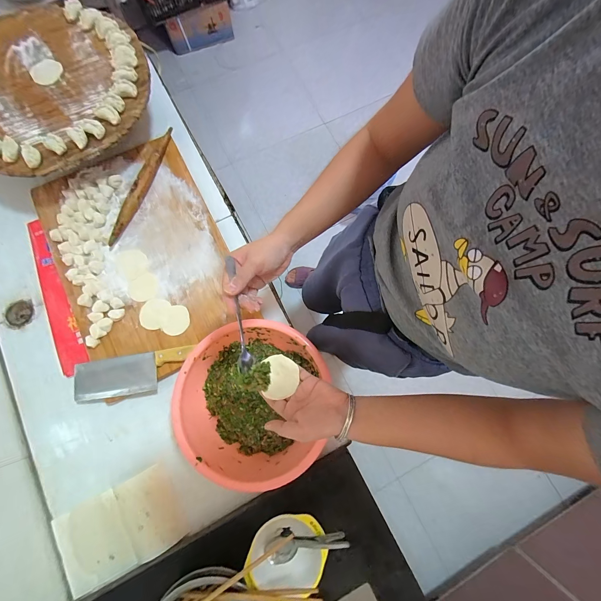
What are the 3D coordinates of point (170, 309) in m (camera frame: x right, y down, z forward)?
(-0.292, 0.021, 0.604)

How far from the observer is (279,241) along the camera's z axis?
0.38m

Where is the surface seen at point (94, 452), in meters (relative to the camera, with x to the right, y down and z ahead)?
(-0.433, 0.318, 0.565)

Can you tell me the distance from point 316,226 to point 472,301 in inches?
9.15

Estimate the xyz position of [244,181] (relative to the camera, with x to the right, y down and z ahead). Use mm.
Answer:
(-310, -659, 1495)

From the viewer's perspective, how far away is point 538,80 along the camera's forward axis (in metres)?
0.16

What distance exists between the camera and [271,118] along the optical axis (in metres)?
1.62

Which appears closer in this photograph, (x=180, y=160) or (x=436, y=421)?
(x=436, y=421)

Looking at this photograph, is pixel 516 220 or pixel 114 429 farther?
pixel 114 429

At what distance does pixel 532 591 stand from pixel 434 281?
1.37m

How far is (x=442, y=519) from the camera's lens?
1.20 m

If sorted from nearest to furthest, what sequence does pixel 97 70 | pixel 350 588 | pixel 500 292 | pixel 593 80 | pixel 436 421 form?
1. pixel 593 80
2. pixel 500 292
3. pixel 436 421
4. pixel 350 588
5. pixel 97 70

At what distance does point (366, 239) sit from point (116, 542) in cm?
74.2

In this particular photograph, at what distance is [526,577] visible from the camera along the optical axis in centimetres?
95.4

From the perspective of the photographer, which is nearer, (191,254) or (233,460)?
(233,460)

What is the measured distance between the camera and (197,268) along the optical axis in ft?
2.06

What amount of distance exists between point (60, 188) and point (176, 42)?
5.866 ft

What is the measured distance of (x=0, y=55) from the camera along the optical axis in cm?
65.2

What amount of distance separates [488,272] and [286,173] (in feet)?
5.04

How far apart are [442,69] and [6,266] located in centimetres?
96.4

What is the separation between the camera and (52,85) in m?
0.64

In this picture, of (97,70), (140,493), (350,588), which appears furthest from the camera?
(97,70)

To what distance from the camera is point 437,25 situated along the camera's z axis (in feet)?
0.77
